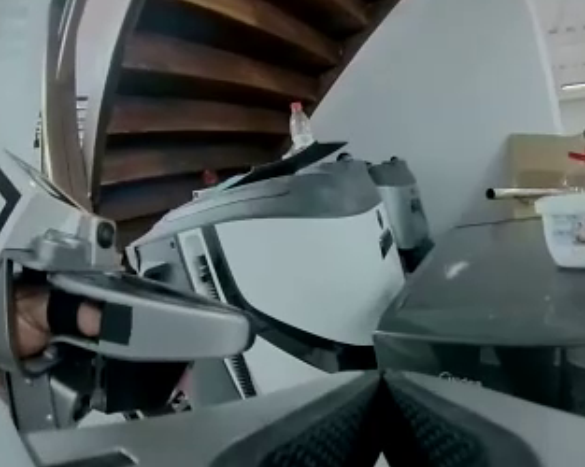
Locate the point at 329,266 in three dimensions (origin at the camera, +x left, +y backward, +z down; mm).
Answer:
(-71, -547, 64)

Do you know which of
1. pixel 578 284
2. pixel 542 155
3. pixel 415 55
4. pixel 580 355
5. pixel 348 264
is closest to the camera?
pixel 580 355

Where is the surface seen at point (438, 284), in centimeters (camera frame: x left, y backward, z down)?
(-20.6, -36.4, 7.6)

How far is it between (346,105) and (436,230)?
959mm

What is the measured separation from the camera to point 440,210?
148.4 centimetres

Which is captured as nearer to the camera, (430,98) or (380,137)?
(430,98)

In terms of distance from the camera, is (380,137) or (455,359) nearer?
(455,359)

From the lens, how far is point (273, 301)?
568 millimetres

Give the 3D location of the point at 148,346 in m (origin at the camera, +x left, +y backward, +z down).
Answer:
(0.066, -0.124, 0.049)

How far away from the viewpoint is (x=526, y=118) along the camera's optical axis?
110.3 cm

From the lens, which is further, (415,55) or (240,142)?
(240,142)

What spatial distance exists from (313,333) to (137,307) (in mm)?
477

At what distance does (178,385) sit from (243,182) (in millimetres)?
568

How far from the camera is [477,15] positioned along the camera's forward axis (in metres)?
1.09

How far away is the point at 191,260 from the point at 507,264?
616mm

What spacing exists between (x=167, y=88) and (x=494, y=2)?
5.599 ft

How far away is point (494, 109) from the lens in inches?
46.78

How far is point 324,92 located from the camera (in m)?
1.73

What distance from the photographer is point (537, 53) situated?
0.98 metres

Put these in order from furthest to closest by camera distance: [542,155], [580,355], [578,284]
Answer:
[542,155]
[578,284]
[580,355]

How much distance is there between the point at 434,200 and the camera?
1.49 meters

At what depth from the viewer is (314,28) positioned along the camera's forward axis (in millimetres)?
1397
